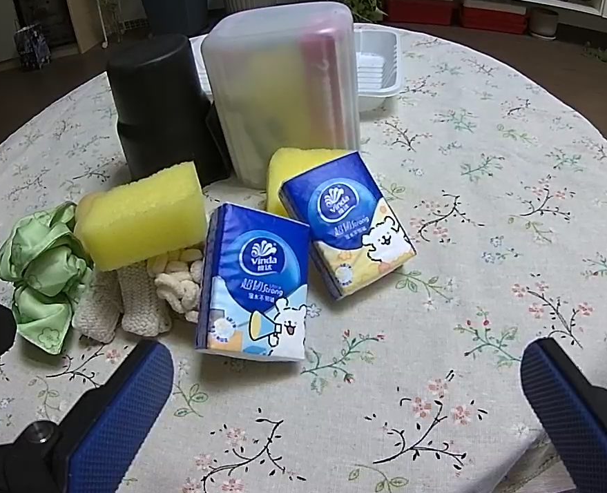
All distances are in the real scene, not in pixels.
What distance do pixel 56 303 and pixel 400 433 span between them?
0.21 m

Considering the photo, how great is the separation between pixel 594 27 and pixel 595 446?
2526 mm

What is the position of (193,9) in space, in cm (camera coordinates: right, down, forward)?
(-58.8, -118.4, 185.5)

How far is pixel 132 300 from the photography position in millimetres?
227

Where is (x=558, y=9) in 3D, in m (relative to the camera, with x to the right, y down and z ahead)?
(1.292, -1.220, 1.638)

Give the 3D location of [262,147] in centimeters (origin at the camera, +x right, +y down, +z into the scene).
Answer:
(-3.0, -7.0, 29.4)

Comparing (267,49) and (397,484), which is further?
(267,49)

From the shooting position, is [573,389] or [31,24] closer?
[573,389]

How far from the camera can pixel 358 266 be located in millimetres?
229

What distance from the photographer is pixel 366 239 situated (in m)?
0.23

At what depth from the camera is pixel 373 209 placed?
24.0 cm

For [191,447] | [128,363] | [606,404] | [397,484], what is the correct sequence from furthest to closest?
1. [191,447]
2. [397,484]
3. [128,363]
4. [606,404]

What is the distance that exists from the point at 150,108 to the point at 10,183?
23.1 cm

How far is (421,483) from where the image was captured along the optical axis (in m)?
0.17

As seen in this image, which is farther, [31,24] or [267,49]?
[31,24]

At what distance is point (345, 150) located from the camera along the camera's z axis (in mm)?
283

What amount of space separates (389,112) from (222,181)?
0.576ft

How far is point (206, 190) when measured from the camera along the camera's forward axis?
1.082 ft

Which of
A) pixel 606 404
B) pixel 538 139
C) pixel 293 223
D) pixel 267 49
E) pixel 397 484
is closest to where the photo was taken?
pixel 606 404

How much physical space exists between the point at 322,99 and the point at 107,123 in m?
0.29

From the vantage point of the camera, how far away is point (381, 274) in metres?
0.23

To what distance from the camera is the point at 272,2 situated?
1806 mm

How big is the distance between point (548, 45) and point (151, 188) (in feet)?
7.02
